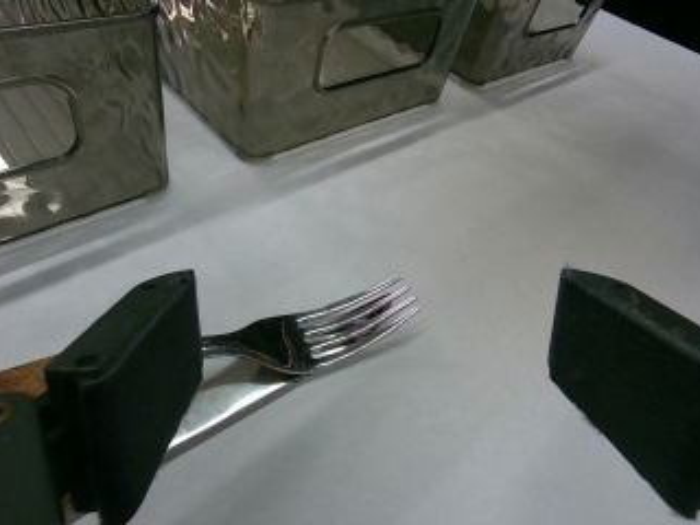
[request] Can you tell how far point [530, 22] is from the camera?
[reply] 32.0cm
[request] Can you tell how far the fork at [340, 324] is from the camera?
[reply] 17.6cm
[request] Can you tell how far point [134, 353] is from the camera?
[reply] 6.8cm
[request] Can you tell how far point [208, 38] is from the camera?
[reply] 20.7cm
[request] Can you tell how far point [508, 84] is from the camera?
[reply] 35.0cm
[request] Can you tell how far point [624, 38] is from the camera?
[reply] 47.1cm
